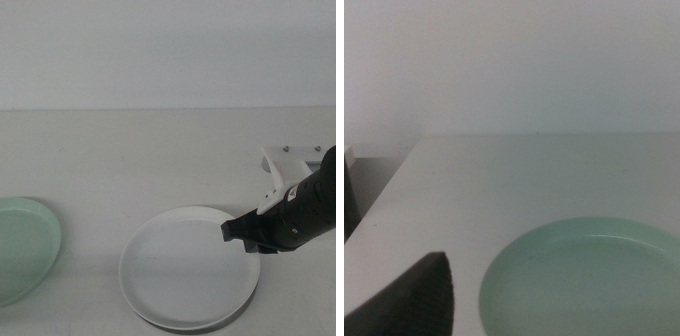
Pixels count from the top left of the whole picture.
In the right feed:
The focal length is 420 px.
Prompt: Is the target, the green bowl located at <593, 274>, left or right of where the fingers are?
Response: Right

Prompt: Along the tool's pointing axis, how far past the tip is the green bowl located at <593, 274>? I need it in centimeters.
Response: ~20.4 cm

